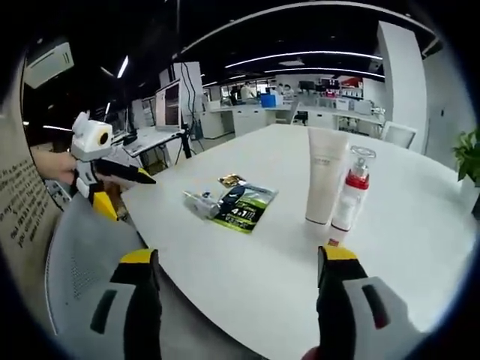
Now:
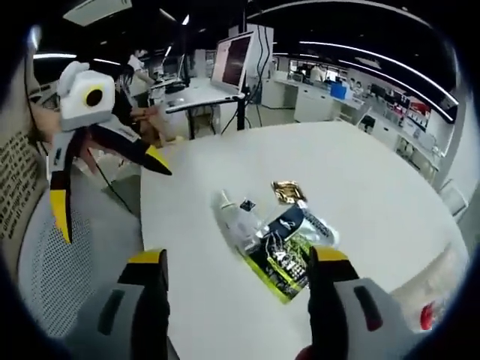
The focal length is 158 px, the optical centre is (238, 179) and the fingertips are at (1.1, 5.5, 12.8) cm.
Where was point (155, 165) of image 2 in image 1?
[145, 179]
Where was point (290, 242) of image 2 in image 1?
[239, 202]
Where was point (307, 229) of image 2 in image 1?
[249, 192]
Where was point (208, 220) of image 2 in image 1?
[181, 209]
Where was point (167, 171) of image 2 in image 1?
[152, 181]
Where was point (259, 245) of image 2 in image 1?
[218, 208]
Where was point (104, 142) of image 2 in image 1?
[106, 171]
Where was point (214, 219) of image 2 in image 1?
[186, 208]
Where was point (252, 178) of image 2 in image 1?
[204, 181]
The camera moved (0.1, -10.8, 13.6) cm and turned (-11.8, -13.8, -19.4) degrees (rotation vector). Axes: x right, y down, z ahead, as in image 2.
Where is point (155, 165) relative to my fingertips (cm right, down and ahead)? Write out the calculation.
In image 1: (145, 179)
Lens distortion: too large to triangulate
Estimated depth ≈ 19.0 cm
Right of the camera ≈ -11.0 cm
Down from the camera ≈ -1.9 cm
From the fingertips = (right, down, depth) - fingertips = (-11.0, -1.9, 19.0) - (1.1, 5.5, 12.8) = (-12.1, -7.4, 6.2) cm
Is that point where the fingertips would close? no
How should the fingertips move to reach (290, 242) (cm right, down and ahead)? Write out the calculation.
In image 1: (239, 202)
Lens distortion: too large to triangulate
Estimated depth ≈ 23.1 cm
Right of the camera ≈ 8.5 cm
Down from the camera ≈ 10.2 cm
From the fingertips = (right, down, depth) - fingertips = (8.5, 10.2, 23.1) - (1.1, 5.5, 12.8) = (7.4, 4.7, 10.3) cm
Is that point where the fingertips would close? no
